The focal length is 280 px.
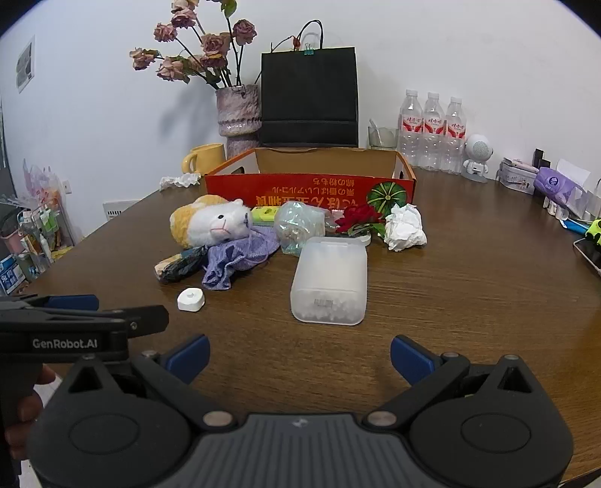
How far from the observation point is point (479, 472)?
0.110ft

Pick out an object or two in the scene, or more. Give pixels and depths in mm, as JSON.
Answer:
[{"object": "open red cardboard box", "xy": [301, 188], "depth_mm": 400}, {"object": "pouch", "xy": [240, 255], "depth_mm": 284}, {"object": "brown wooden table", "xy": [470, 300], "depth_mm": 256}, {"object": "white-and-yellow plush toy", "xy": [210, 222], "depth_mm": 307}, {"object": "jar", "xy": [331, 282], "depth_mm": 230}, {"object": "tissue", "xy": [406, 227], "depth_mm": 335}]

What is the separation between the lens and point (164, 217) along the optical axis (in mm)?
478

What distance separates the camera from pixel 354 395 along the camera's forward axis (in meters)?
0.185

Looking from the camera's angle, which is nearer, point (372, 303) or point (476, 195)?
point (372, 303)

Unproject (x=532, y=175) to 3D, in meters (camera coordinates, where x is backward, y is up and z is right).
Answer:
(-0.559, 0.273, 0.661)

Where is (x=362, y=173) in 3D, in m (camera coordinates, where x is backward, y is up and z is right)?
(-0.581, 0.214, 0.135)

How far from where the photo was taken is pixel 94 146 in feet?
3.178

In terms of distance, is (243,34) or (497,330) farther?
(243,34)

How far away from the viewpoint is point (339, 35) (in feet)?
1.875

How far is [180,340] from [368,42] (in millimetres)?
825

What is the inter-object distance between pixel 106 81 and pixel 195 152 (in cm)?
76.0

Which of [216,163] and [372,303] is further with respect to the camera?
[216,163]

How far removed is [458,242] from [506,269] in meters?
0.082

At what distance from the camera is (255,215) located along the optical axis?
0.394 metres

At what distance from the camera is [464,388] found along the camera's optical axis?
7.7cm

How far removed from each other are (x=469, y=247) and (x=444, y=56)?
1.994 feet

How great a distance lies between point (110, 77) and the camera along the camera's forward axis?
0.759m
